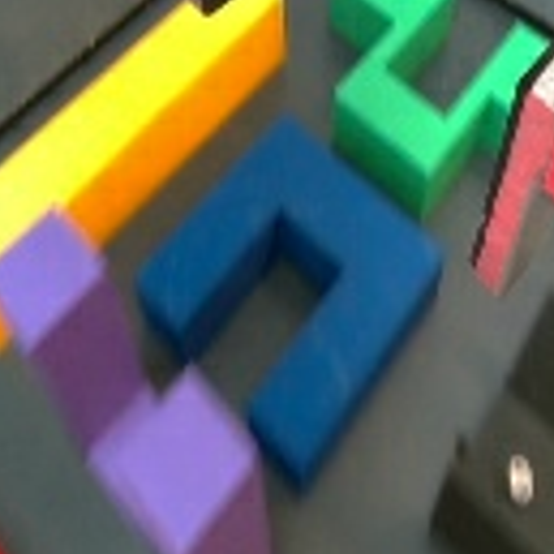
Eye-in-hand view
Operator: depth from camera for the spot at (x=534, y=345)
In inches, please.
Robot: ~11.3 in
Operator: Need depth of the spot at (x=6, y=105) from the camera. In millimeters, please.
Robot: ~372 mm
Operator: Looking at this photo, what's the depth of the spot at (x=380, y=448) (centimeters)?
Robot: ~29.5 cm
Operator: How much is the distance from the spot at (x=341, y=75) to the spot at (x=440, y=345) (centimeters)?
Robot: ~14.1 cm
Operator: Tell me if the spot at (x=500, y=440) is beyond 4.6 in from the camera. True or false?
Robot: true
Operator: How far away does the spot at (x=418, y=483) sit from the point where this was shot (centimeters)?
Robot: ~28.8 cm
